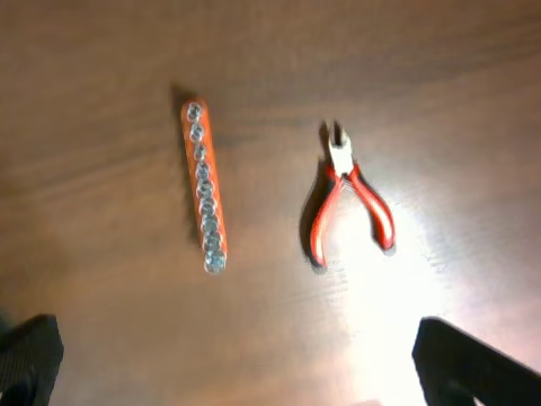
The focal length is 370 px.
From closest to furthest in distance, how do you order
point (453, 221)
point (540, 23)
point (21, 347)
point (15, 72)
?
point (21, 347) < point (15, 72) < point (540, 23) < point (453, 221)

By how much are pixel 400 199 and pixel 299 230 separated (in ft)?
0.272

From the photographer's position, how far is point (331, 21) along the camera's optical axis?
241 millimetres

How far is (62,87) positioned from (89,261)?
0.129 m

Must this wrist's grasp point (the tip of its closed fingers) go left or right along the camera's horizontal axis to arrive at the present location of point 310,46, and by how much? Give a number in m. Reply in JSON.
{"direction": "right", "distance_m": 0.035}

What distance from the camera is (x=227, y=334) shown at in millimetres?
318

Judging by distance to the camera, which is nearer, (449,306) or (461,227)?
(461,227)

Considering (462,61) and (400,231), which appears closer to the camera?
(462,61)

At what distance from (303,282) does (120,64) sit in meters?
0.216

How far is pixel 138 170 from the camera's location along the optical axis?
25.4 cm

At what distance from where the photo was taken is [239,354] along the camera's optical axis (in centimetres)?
32.8

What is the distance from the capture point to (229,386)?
1.116 feet

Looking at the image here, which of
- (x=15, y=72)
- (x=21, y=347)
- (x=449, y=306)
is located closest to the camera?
(x=21, y=347)

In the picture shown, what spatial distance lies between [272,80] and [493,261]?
24.8 cm

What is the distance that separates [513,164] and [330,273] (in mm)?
165

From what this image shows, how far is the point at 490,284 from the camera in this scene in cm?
34.3

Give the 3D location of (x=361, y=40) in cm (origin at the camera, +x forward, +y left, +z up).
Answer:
(24.8, -6.0, 10.8)

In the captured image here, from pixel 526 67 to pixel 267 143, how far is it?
0.628 ft

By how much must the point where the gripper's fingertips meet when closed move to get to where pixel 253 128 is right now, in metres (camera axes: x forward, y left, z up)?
(0.162, 0.004, 0.087)

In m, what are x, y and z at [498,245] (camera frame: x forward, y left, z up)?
(0.328, -0.193, -0.036)

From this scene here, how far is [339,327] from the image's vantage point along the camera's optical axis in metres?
0.334

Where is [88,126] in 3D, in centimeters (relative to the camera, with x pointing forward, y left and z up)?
(23.7, 12.4, 5.2)

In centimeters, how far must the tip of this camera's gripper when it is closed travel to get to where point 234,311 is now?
22.5

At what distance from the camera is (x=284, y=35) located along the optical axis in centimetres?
23.9

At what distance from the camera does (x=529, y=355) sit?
385 millimetres

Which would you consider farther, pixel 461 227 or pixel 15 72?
pixel 461 227

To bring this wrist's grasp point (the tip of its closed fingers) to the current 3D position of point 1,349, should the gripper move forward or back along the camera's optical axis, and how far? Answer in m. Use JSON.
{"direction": "back", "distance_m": 0.026}
